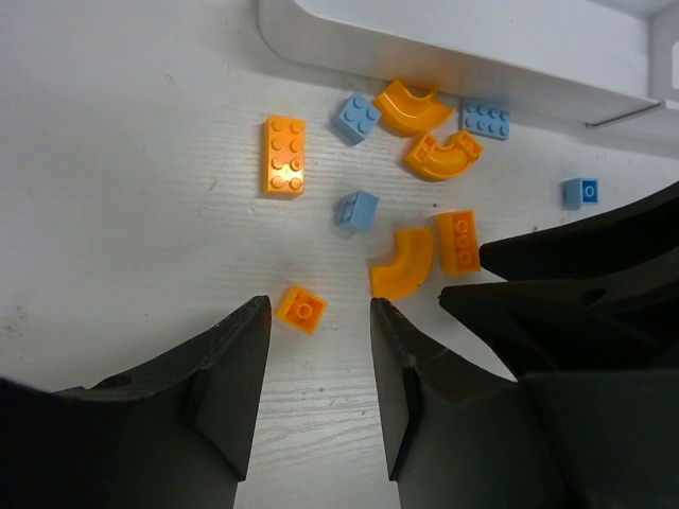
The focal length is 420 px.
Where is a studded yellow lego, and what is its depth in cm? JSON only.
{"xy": [283, 133], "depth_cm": 17.2}
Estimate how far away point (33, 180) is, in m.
0.146
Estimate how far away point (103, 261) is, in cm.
15.4
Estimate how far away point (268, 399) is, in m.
0.179
